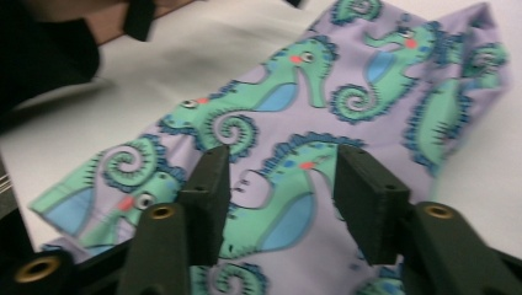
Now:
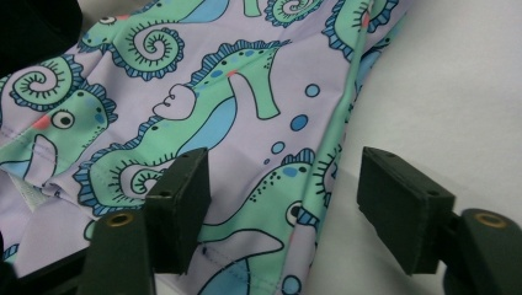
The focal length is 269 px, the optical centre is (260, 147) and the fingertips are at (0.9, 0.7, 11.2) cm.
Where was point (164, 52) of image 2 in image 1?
[238, 137]
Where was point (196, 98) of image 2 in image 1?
[272, 189]
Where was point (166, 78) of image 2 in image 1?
[239, 162]
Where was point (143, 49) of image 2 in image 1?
[219, 134]
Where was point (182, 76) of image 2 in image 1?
[254, 162]
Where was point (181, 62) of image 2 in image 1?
[254, 148]
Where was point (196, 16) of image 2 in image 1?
[268, 105]
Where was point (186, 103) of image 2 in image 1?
[260, 192]
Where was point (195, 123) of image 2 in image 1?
[272, 215]
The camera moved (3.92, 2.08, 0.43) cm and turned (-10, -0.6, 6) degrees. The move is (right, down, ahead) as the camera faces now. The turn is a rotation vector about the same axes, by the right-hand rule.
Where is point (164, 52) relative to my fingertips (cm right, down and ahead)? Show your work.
Same point in image 1: (238, 137)
Lens distortion: small
With the camera's turn undone = (238, 137) rotated by (10, 0.6, -6) degrees = (237, 92)
Shift in x = 237 - 164 = 73 px
Pixels from centre = 237 - 260 = -23 px
Depth = (focal length × move right - pixels from centre × move ahead) / shift = (269 × 3.92 - (-23) × 0.43) / 73 = (1054.48 - (-9.89)) / 73 = 1064.37 / 73 = 14.6 cm
Right of the camera = (x - centre x) × depth / focal length = (164 - 260) × 14.6 / 269 = -5.2 cm
Down from the camera = (y - centre y) × depth / focal length = (52 - 147) × 14.6 / 269 = -5.2 cm
From the fingertips = (right, down, depth) - fingertips = (-5.2, -5.2, 14.6) - (0.9, 0.7, 11.2) = (-6.1, -5.9, 3.4) cm
Between the fingers? no
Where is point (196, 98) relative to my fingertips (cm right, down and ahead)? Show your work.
Same point in image 1: (272, 189)
Lens distortion: small
With the camera's turn undone = (272, 189) rotated by (10, 0.6, -6) degrees = (277, 140)
Shift in x = 277 - 196 = 81 px
Pixels from centre = 277 - 260 = 17 px
Depth = (focal length × move right - pixels from centre × move ahead) / shift = (269 × 3.92 - 17 × 0.43) / 81 = (1054.48 - 7.31) / 81 = 1047.17 / 81 = 12.9 cm
Right of the camera = (x - centre x) × depth / focal length = (196 - 260) × 12.9 / 269 = -3.1 cm
Down from the camera = (y - centre y) × depth / focal length = (98 - 147) × 12.9 / 269 = -2.3 cm
From the fingertips = (right, down, depth) - fingertips = (-3.1, -2.3, 12.9) - (0.9, 0.7, 11.2) = (-4.0, -3.0, 1.7) cm
Between the fingers? no
